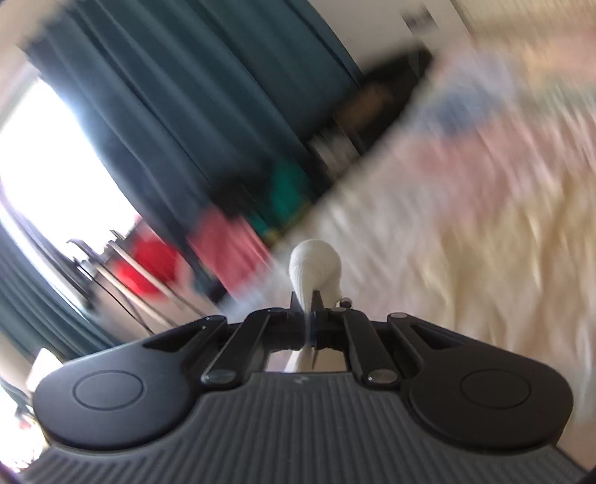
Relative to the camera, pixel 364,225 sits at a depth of 50.9 centimeters.
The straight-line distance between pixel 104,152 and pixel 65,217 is 54.5 centimeters.
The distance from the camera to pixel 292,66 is 147.5 centimeters.
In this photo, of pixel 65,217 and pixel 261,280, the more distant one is pixel 65,217.
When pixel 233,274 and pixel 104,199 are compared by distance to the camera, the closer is pixel 233,274.
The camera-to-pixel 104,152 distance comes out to 116.6 centimeters.
